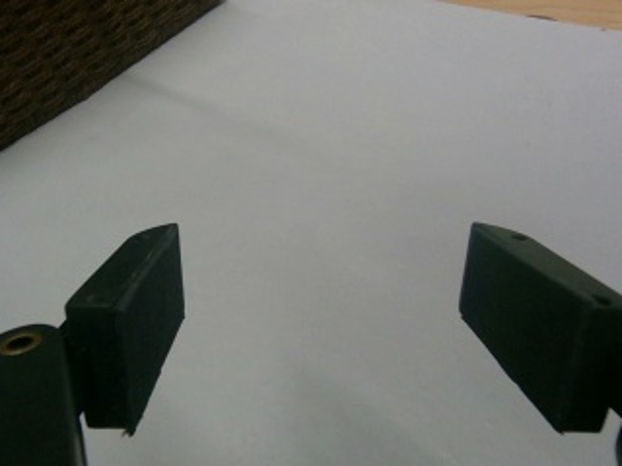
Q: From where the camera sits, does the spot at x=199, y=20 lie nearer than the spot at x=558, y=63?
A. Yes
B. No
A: B
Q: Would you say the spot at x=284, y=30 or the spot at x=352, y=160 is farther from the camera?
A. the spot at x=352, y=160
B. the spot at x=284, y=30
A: B
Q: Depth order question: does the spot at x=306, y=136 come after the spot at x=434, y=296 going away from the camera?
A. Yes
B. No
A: A
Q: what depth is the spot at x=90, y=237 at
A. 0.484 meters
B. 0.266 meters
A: B
